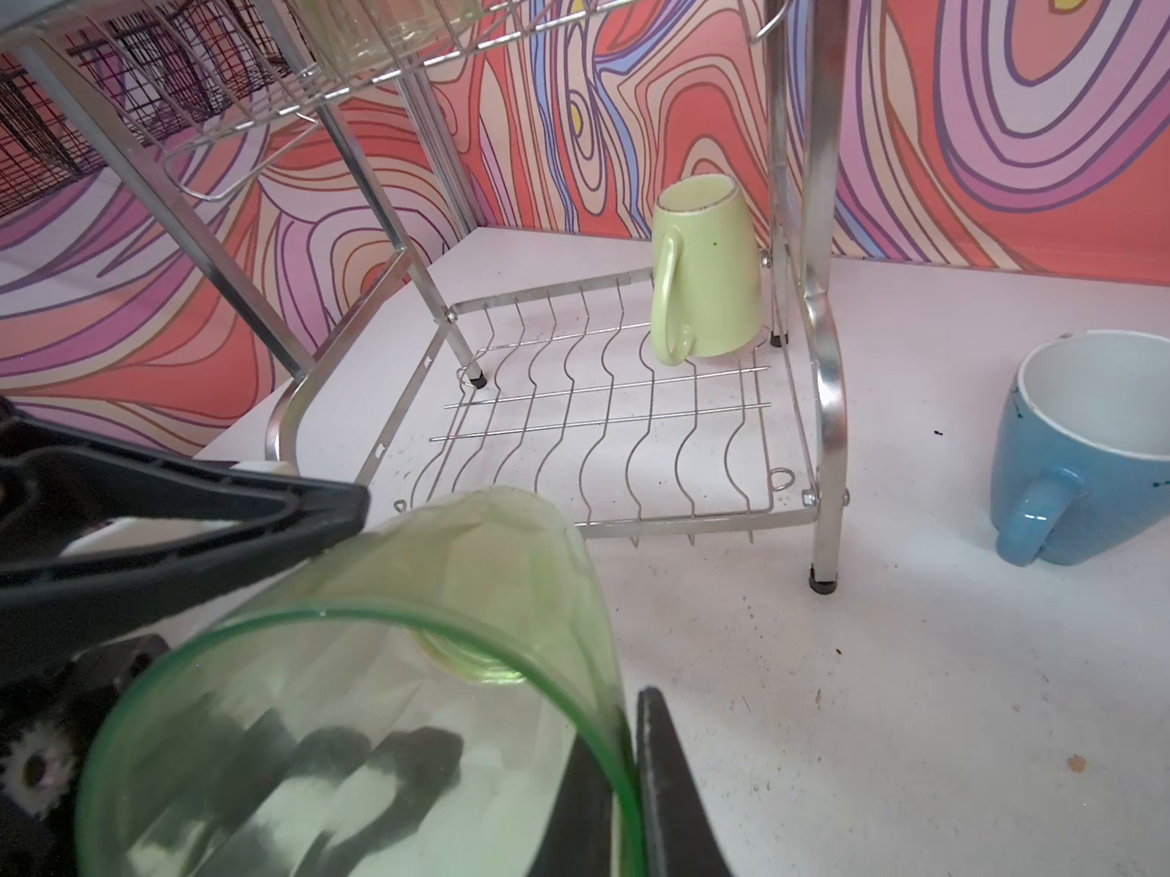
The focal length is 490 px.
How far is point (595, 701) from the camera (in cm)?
8.0
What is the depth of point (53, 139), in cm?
45.3
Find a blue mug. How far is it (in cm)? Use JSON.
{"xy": [1131, 415], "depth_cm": 25.5}
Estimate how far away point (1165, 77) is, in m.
0.35
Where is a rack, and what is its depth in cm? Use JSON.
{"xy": [244, 34], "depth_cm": 54.9}
